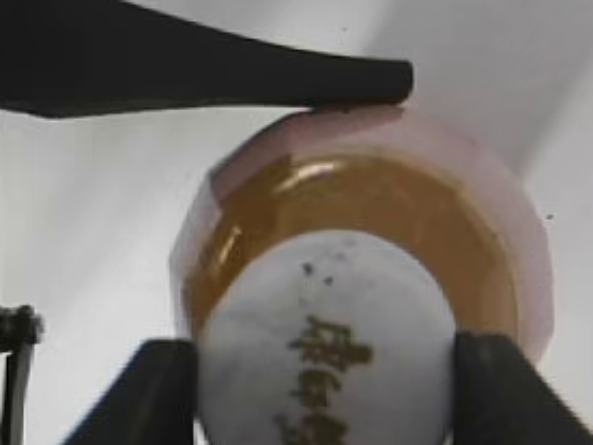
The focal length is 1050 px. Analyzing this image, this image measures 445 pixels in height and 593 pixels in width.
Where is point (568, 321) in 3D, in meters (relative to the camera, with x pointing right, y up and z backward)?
(0.085, -0.031, -0.328)

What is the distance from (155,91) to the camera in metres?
0.168

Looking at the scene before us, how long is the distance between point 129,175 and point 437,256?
207 millimetres

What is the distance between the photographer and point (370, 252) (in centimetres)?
11.8

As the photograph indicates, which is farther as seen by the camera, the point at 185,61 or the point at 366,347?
the point at 185,61

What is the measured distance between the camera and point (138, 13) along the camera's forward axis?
0.541ft

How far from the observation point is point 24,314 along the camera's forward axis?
0.212 meters

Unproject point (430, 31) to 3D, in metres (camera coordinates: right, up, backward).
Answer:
(0.042, 0.060, -0.325)

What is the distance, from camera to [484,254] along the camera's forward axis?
0.155m

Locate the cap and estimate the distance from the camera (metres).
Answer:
[327,375], 0.115 metres

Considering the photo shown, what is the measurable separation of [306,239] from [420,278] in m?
0.014

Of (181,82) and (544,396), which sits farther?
(181,82)

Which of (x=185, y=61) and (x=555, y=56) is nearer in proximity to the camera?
(x=185, y=61)

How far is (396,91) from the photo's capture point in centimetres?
17.3

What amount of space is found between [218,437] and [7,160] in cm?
25.1

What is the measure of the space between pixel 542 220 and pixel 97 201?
0.143 m

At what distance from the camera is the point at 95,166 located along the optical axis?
345 mm

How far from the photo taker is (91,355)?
13.88 inches
